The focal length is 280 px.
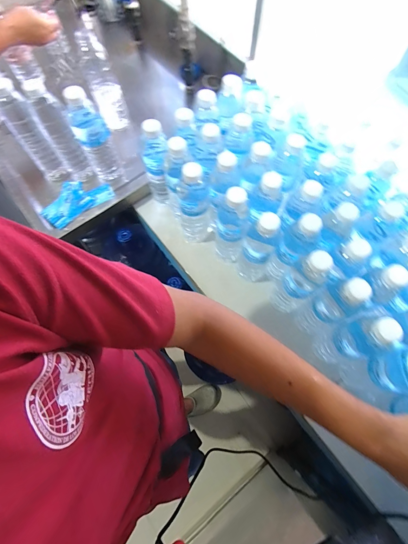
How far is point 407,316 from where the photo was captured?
41.1 centimetres

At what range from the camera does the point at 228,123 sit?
0.578m

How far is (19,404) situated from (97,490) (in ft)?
0.416

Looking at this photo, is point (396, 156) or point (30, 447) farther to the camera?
point (396, 156)

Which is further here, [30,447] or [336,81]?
[336,81]

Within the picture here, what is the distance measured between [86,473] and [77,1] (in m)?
1.258

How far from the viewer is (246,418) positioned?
123.0 cm

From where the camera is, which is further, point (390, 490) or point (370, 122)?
point (370, 122)

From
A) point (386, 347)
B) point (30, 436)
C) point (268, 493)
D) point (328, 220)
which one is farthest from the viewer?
point (268, 493)

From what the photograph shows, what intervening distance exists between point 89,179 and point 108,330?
0.538 m

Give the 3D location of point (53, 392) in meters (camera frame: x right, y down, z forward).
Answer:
(-0.109, 0.088, 0.199)

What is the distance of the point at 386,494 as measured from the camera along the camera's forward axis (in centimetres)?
44.0

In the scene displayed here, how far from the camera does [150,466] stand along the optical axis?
1.110 ft

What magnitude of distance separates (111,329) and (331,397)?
23.7cm

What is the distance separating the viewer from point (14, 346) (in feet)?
0.536

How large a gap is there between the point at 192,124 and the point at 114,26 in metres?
0.630

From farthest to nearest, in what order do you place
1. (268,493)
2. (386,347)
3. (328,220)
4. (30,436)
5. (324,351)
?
(268,493)
(324,351)
(328,220)
(386,347)
(30,436)

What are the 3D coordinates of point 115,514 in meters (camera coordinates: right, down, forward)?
(-0.084, 0.230, 0.259)

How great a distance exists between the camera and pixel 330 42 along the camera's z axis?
1.840 ft

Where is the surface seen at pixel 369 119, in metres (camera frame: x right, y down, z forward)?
(0.297, -0.273, 0.496)

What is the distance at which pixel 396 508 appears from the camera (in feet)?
1.405

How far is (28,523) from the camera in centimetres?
17.2

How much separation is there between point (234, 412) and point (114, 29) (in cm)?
150.1
